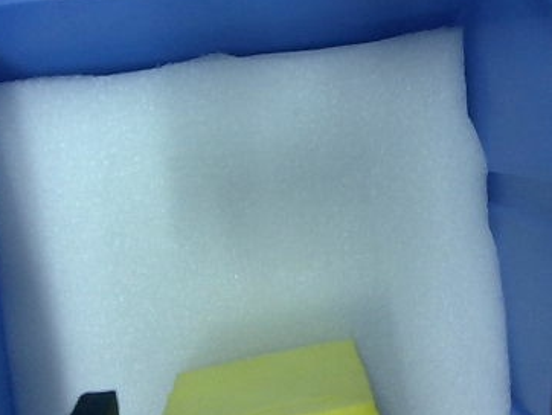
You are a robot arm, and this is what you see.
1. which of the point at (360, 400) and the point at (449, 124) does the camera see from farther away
point at (449, 124)
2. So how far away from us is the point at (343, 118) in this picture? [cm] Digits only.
23.8
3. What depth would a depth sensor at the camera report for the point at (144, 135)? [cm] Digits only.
23.8
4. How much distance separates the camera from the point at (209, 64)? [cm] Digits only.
23.5
